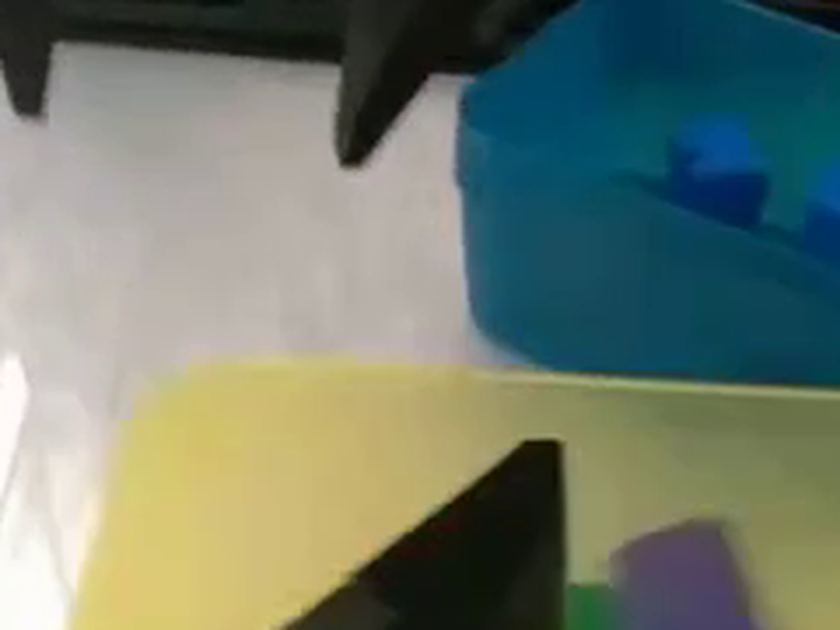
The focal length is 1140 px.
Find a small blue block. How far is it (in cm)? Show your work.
Pixel: (715, 169)
Opposite edges: (670, 171), (764, 171)
Span in pixels = 764 - 670 = 94 px
Actual span ≈ 3.0 cm
Distance from the camera = focal length × actual span / span in pixels = 1140 × 3.0 / 94 = 36.4 cm
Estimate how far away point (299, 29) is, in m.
0.405
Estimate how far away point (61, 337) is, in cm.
28.9
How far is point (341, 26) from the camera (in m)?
0.409
